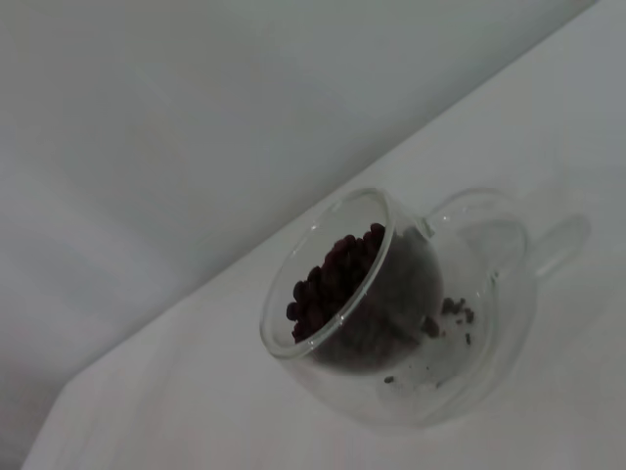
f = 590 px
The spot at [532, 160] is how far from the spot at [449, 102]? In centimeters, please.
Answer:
approx. 14.3 cm
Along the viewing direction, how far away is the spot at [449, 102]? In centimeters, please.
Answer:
approx. 43.5 cm
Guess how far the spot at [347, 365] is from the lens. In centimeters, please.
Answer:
approx. 23.9 cm
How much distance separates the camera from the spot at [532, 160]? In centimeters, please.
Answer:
approx. 30.6 cm
